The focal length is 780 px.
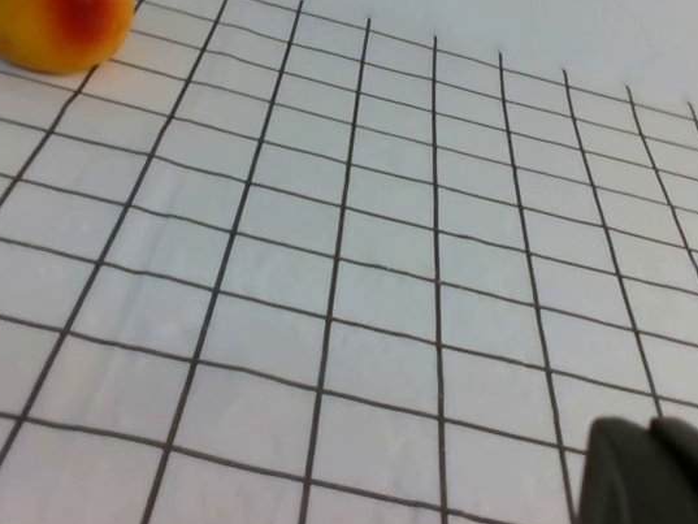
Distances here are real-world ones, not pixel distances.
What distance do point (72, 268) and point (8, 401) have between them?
0.066 metres

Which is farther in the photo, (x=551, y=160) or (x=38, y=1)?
(x=551, y=160)

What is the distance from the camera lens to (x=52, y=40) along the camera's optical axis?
37.2cm

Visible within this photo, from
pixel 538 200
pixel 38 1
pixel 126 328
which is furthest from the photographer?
pixel 538 200

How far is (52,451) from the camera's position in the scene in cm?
25.5

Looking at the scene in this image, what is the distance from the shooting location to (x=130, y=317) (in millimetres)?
302

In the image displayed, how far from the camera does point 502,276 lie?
1.245 feet

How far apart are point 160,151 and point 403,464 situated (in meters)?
0.191

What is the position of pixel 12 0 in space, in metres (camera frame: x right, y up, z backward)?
(-0.153, 0.119, -0.355)

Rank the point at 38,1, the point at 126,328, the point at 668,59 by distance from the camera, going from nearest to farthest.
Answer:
the point at 126,328 → the point at 38,1 → the point at 668,59

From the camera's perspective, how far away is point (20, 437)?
255 millimetres

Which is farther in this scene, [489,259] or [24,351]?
[489,259]

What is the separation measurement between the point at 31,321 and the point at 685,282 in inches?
12.43

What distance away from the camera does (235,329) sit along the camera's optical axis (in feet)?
1.023

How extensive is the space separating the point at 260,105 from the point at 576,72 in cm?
24.3

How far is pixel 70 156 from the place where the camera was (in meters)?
0.358

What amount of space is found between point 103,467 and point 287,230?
14.4 cm

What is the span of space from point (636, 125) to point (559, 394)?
10.09 inches

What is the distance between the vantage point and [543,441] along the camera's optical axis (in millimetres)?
311

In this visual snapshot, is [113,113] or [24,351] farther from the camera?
[113,113]

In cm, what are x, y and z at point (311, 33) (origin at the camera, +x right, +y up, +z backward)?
(-2.4, 14.5, -49.7)

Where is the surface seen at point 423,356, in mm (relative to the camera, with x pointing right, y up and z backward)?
(31, -39, -327)

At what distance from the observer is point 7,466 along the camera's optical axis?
0.248 metres
